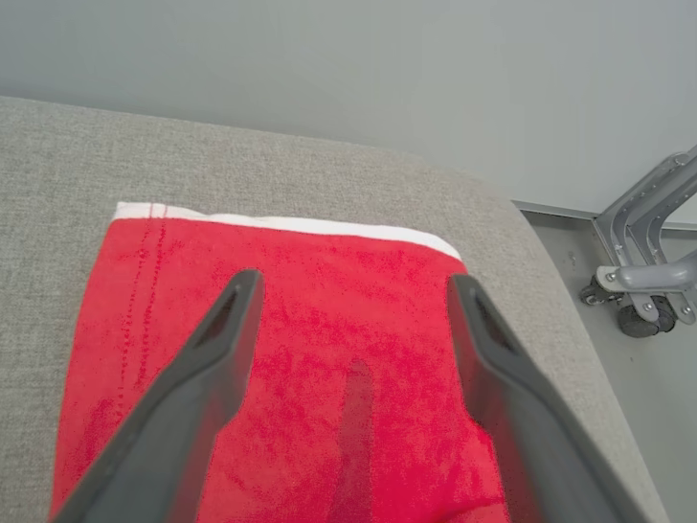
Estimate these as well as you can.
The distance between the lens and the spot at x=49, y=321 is 0.16 meters.
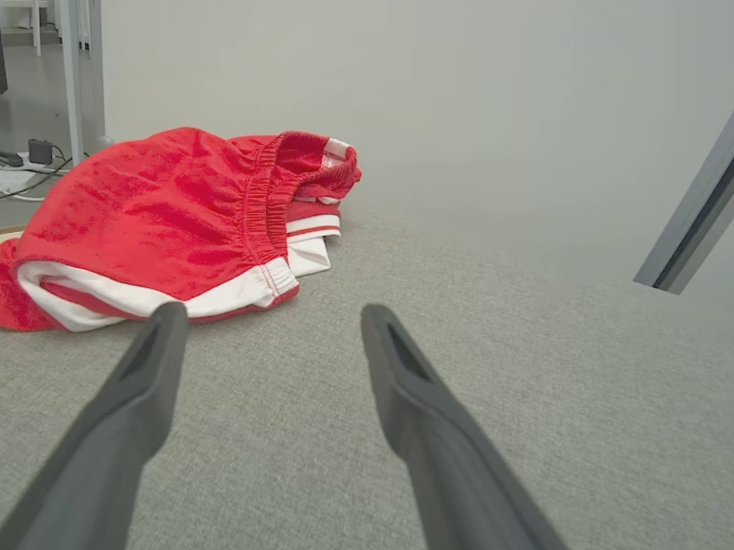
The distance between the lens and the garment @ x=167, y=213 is 0.31 meters.
